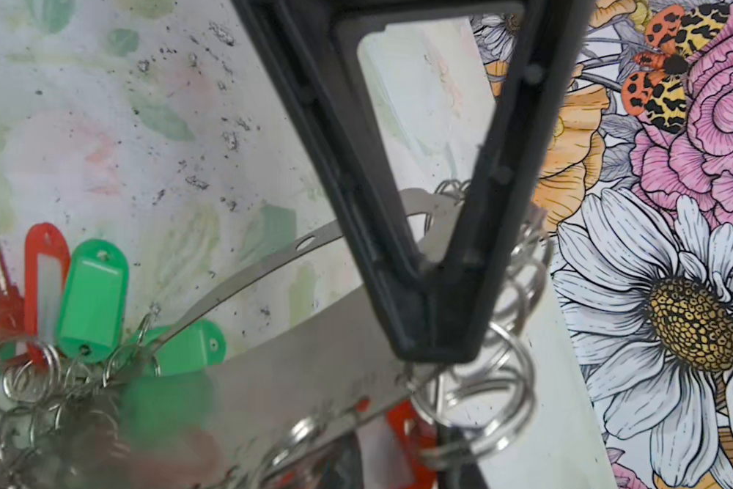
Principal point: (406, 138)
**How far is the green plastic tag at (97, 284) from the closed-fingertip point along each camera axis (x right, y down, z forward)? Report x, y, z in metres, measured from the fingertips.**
[-0.111, -0.012, 0.089]

